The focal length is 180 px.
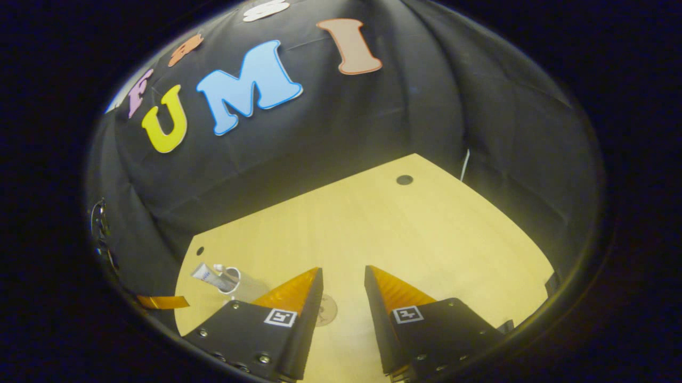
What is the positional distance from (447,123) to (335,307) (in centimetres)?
75.4

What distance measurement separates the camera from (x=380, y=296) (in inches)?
3.69

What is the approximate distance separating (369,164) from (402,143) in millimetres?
169

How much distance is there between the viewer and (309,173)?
2.035 feet

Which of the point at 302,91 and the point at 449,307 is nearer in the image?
the point at 449,307

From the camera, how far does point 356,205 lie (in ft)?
1.680

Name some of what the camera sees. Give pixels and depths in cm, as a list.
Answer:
- coaster [324,309]: 27.4 cm
- cup [242,284]: 25.2 cm

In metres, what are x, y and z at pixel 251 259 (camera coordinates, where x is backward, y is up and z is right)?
(-0.445, -0.225, -0.280)

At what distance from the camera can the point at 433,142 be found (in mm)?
601

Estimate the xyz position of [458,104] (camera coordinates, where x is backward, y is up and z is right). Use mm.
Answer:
(-437, 386, 435)

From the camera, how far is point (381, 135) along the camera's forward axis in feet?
1.940

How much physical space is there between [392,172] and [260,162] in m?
0.479

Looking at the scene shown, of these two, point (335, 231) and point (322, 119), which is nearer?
point (335, 231)

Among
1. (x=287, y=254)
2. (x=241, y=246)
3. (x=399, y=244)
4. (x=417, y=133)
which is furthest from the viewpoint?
(x=417, y=133)

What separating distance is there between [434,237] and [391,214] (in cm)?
14.0

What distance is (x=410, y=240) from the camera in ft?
1.162

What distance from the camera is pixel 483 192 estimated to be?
0.520 metres

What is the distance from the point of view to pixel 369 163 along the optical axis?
0.649 metres
